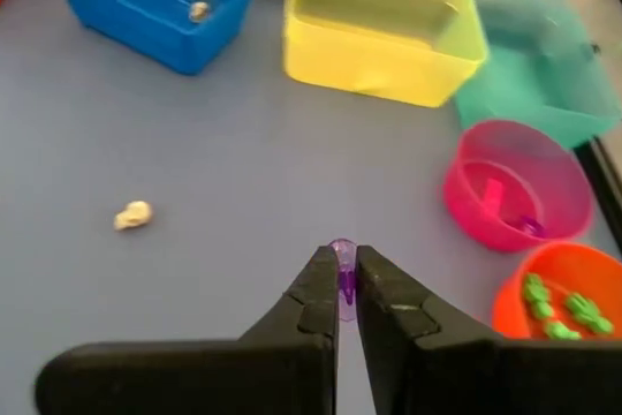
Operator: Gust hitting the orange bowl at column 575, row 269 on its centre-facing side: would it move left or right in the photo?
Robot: right
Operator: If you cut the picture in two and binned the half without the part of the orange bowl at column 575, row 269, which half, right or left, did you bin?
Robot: left
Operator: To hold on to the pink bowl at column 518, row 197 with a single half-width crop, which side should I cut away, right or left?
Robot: left
